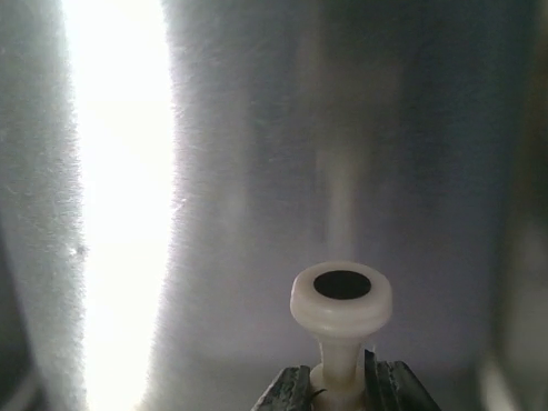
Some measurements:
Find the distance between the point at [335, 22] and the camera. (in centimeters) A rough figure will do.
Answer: Along the camera's viewing axis, the point at [335, 22] is 11 cm out.
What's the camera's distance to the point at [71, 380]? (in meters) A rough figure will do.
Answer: The point at [71, 380] sits 0.15 m from the camera.
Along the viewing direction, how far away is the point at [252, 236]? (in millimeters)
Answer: The estimated depth of the point at [252, 236] from the camera is 128 mm.
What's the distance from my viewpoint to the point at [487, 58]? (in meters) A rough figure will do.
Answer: The estimated depth of the point at [487, 58] from the camera is 0.10 m.
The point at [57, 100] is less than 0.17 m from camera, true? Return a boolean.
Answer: True
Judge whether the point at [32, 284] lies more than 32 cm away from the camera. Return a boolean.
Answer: False
